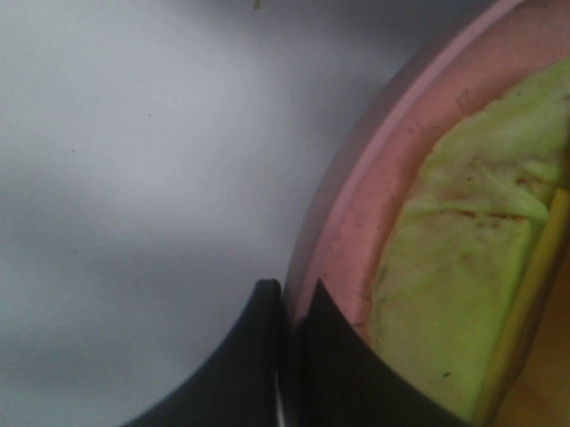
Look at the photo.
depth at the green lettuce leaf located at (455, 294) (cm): 12.8
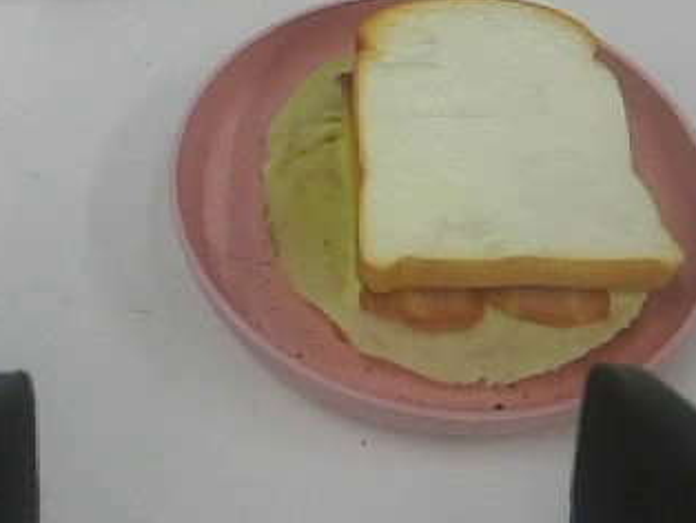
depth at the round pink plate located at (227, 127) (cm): 45.7
